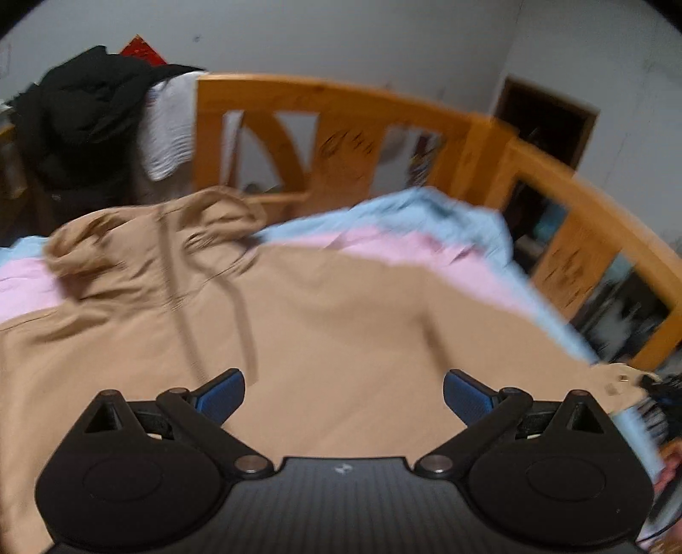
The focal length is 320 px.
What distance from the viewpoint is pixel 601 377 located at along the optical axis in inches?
15.72

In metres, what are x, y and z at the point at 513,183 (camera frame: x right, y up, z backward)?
(0.354, 0.231, -0.566)

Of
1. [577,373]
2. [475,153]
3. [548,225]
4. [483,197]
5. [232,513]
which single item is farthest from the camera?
[548,225]

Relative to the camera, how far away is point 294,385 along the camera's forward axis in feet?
0.991

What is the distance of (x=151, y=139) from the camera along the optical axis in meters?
0.610

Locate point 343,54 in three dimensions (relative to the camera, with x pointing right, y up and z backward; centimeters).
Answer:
(-0.8, 162.0, -169.9)

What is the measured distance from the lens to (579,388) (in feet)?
1.180

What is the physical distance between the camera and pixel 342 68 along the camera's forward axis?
1.773 m

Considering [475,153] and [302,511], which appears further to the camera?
[475,153]

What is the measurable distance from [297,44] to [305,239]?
6.140 ft

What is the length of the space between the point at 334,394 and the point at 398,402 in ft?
0.219

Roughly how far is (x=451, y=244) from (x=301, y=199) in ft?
0.924

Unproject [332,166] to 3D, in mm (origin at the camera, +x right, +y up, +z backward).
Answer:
(-20, 213, -503)

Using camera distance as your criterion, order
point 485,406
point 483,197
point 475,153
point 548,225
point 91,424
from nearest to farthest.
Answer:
1. point 91,424
2. point 485,406
3. point 475,153
4. point 483,197
5. point 548,225

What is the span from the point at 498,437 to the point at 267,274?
0.357 metres

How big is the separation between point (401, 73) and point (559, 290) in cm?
218.5

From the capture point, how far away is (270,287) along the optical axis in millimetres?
380

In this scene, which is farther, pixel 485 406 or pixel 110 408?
pixel 485 406

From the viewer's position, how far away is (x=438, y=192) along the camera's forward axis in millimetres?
634

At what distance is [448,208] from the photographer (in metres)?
0.579

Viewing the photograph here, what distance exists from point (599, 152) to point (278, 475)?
8.806ft

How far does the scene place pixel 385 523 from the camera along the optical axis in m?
0.043

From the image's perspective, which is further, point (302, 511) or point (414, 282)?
point (414, 282)
